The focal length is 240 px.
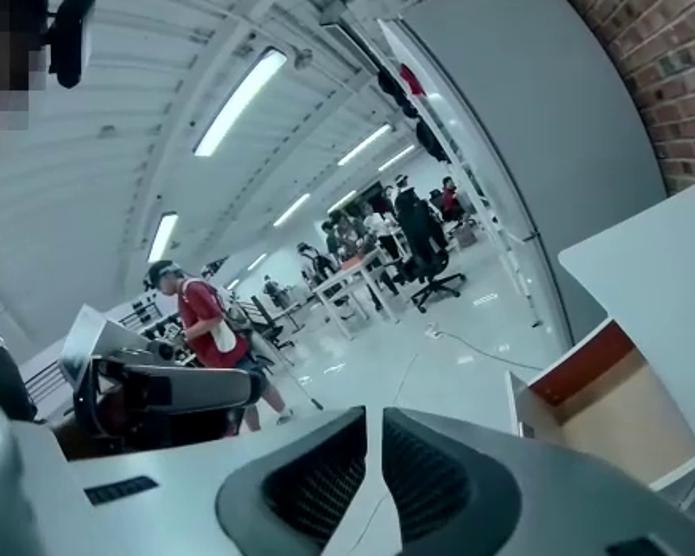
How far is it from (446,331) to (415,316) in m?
0.64

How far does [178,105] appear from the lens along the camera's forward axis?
1.61 m

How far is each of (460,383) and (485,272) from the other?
151.7cm

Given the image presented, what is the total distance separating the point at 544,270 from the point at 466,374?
2.891 feet

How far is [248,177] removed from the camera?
11.873ft

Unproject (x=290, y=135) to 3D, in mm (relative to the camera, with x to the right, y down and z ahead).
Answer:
(-885, -2123, 3303)

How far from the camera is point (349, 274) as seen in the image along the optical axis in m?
2.55

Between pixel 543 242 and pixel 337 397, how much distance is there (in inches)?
75.88

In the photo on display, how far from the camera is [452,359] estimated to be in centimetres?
147.6

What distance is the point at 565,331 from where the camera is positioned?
0.66m

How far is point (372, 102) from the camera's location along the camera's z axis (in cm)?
350.0

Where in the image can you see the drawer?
[621,401]

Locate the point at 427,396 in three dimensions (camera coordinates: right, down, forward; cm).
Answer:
(48.2, 73.5, 133.5)

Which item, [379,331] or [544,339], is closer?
[544,339]

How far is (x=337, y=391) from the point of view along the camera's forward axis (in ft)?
6.75

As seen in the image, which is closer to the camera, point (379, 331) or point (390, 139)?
point (379, 331)

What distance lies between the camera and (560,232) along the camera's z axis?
22.45 inches

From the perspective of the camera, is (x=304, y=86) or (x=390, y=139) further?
(x=390, y=139)
